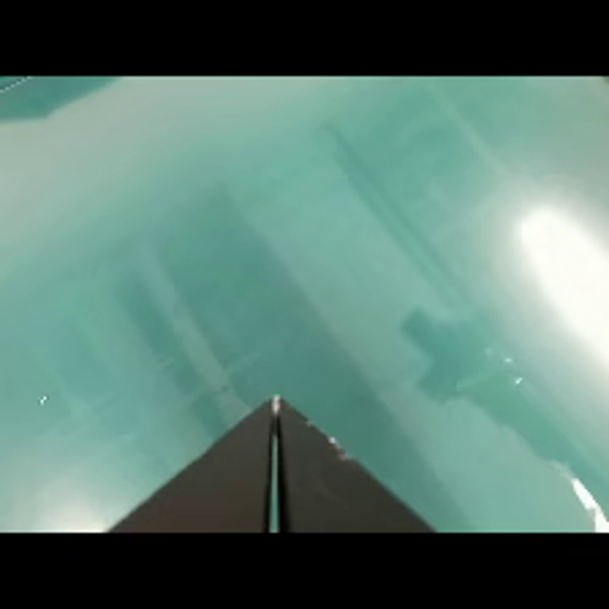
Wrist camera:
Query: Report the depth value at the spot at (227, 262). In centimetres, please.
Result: 53.1
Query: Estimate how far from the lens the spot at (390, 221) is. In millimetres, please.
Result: 547
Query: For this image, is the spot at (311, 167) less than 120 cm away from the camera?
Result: yep
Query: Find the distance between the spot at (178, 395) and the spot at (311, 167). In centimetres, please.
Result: 22.8
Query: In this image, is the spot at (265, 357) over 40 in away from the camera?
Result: nope
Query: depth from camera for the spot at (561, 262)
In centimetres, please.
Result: 53.7
